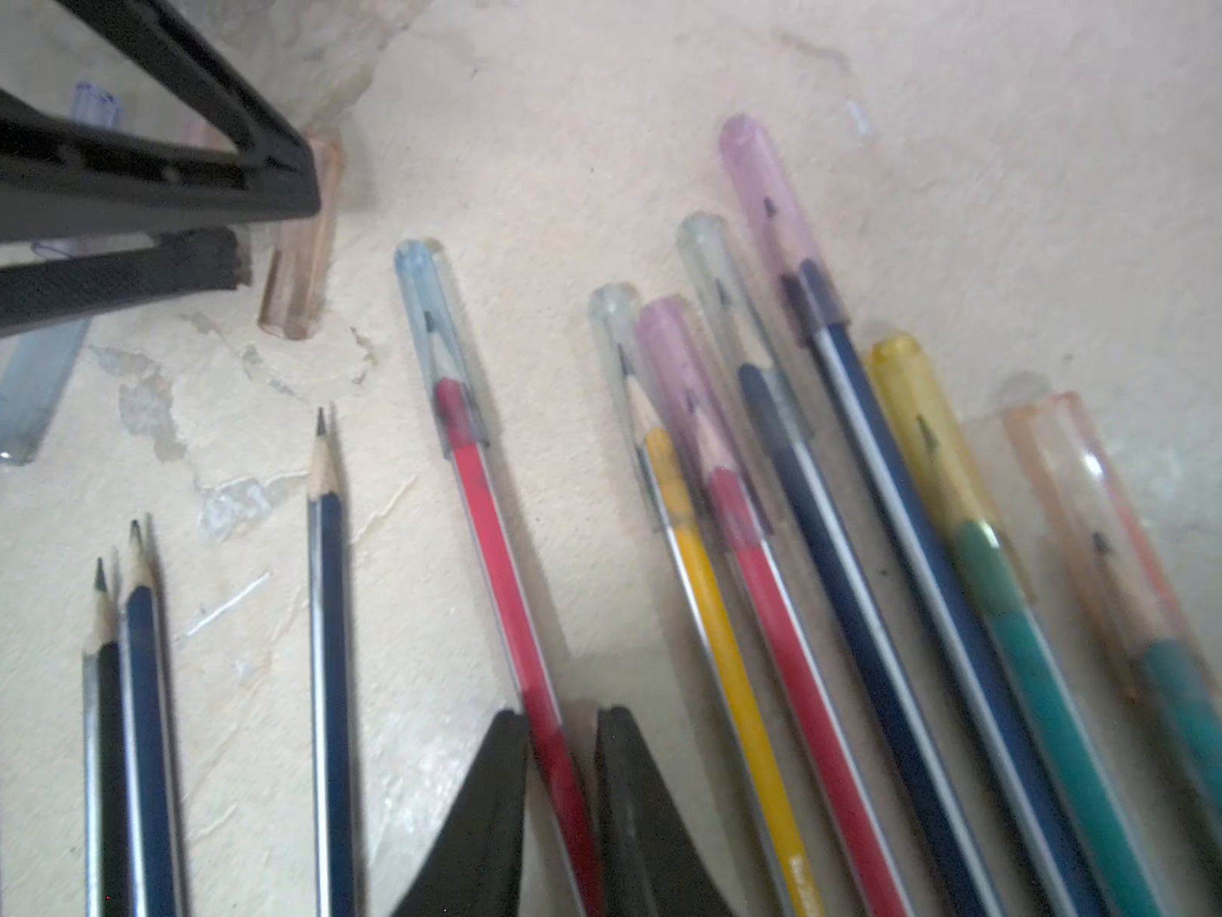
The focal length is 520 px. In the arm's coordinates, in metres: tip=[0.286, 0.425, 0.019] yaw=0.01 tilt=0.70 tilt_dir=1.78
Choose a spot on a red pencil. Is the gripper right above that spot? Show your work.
Red pencil: pixel (496, 539)
Going straight down, the gripper lands at: (565, 747)
Gap right in the picture ≈ -0.015 m
Gap up in the picture ≈ 0.036 m
Picture right, in the arm's axes = (cos(yaw), sin(yaw)) = (cos(0.01), sin(0.01)) = (1.000, 0.010)
Picture up, in the arm's axes = (-sin(yaw), cos(yaw)) = (-0.010, 1.000)
Move = gap right · picture right + gap up · picture up = -0.015 · (1.000, 0.010) + 0.036 · (-0.010, 1.000) = (-0.015, 0.036) m
Target = tip + move = (0.286, 0.425) + (-0.015, 0.036) = (0.271, 0.461) m
Length of the move = √((-0.015)² + 0.036²) = 0.039 m
Lined up (within 0.02 m)? 0.039 ≥ 0.02, so no
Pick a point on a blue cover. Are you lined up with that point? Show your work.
Blue cover: pixel (431, 318)
Going straight down, the gripper lands at: (565, 747)
Gap right in the picture ≈ -0.031 m
Gap up in the picture ≈ 0.083 m
Picture right, in the arm's axes = (cos(yaw), sin(yaw)) = (cos(0.01), sin(0.01)) = (1.000, 0.010)
Picture up, in the arm's axes = (-sin(yaw), cos(yaw)) = (-0.010, 1.000)
Move = gap right · picture right + gap up · picture up = -0.031 · (1.000, 0.010) + 0.083 · (-0.010, 1.000) = (-0.032, 0.083) m
Target = tip + move = (0.286, 0.425) + (-0.032, 0.083) = (0.254, 0.508) m
Length of the move = √((-0.032)² + 0.083²) = 0.089 m
Lined up (within 0.02 m)? 0.089 ≥ 0.02, so no
